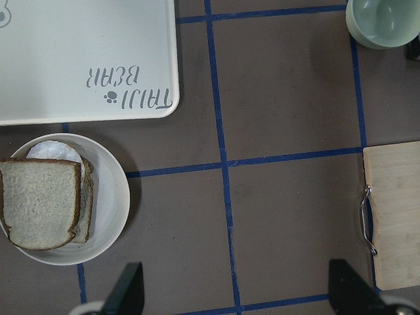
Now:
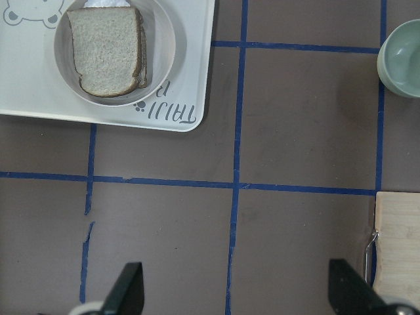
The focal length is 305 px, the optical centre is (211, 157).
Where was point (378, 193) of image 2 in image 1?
[364, 149]
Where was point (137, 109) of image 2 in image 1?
[109, 101]
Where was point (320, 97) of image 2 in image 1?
[295, 62]
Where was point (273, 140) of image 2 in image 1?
[254, 112]
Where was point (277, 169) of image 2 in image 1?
[263, 141]
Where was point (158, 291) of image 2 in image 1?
[162, 284]
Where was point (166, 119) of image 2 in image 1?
[141, 107]
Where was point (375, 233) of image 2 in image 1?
[367, 189]
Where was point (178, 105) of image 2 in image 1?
[151, 90]
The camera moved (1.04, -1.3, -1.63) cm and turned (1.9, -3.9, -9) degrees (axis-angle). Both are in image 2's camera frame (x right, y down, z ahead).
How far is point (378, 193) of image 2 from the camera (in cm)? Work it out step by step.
Same point in image 1: (364, 149)
Lens distortion: small
Without the rotation = (364, 149) rotated by (-1.9, 3.9, 9) degrees = (390, 186)
Disparity in x = 390 - 378 = 12 px
Pixels from centre = 390 - 211 = 179 px
Depth = (focal length * move right - pixels from centre * move ahead) / disparity = (305 * 1.04 - 179 * (-1.63)) / 12 = (317.2 - (-291.77)) / 12 = 608.97 / 12 = 50.7 cm
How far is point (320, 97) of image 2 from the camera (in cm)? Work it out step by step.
Same point in image 1: (295, 62)
Lens distortion: small
Without the rotation = (295, 62) rotated by (-1.9, 3.9, 9) degrees = (330, 87)
Disparity in x = 330 - 320 = 10 px
Pixels from centre = 330 - 211 = 119 px
Depth = (focal length * move right - pixels from centre * move ahead) / disparity = (305 * 1.04 - 119 * (-1.63)) / 10 = (317.2 - (-193.97)) / 10 = 511.17 / 10 = 51.1 cm
